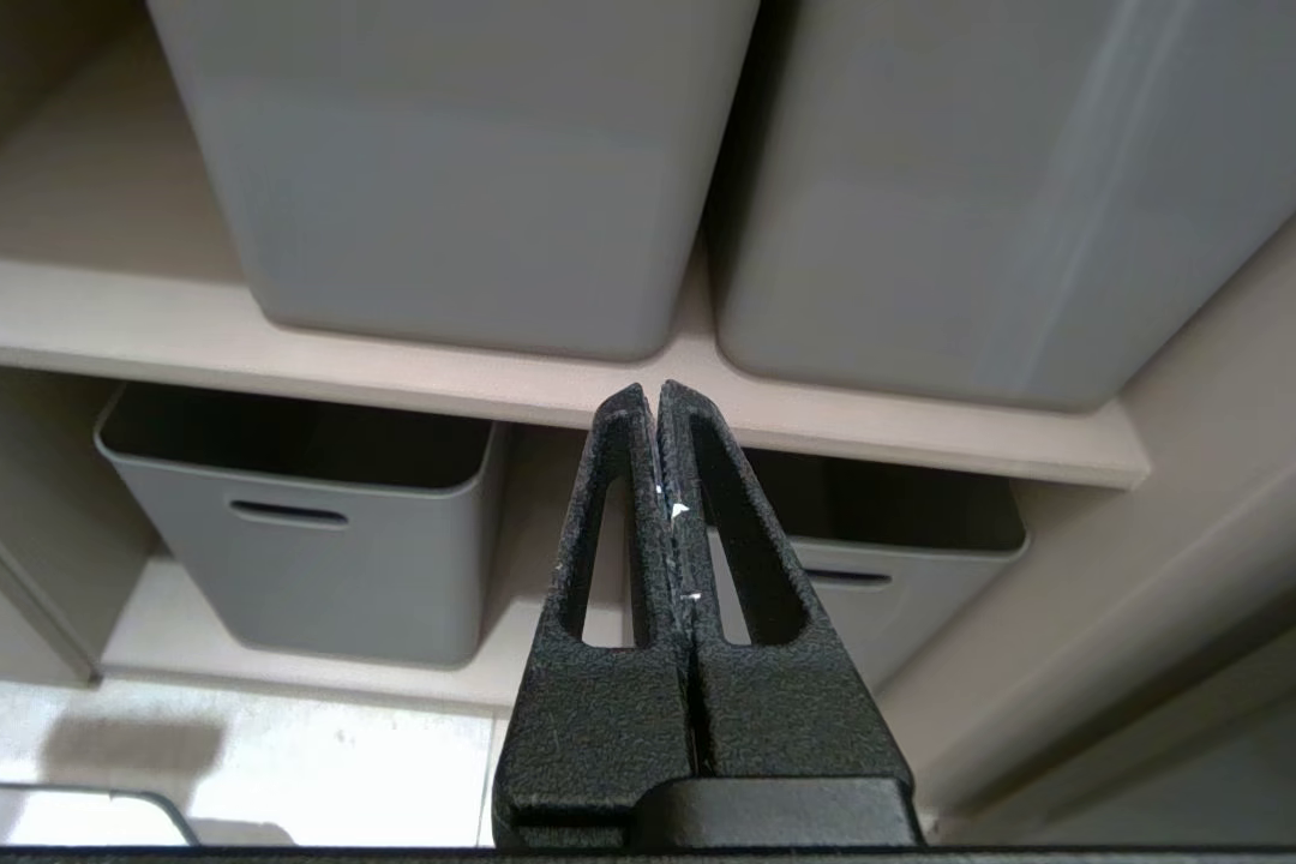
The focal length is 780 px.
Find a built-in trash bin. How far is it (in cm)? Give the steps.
Pixel: (317, 502)
Endpoints: (143, 508), (491, 546)
Size in the image = sqrt((491 - 143)^2 + (546 - 508)^2) = 350 px
Physical size ≈ 24.1 cm
Depth = focal length * physical size / size in the image = 780 * 24.1 / 350 = 53.7 cm
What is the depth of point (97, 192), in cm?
49.4
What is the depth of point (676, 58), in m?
0.294
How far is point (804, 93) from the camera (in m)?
0.310
